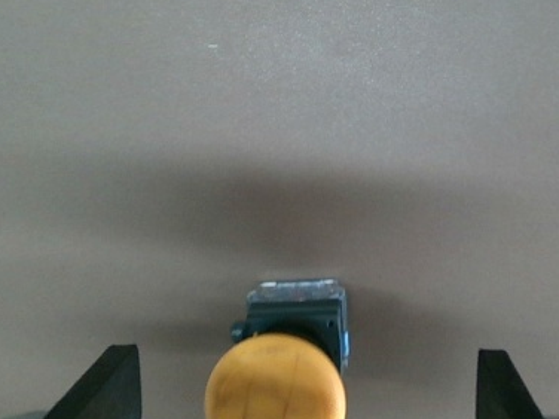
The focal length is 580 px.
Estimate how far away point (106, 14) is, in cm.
22.1
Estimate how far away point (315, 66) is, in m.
0.23
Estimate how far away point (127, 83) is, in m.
0.22
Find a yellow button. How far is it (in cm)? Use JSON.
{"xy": [277, 406], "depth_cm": 15.6}
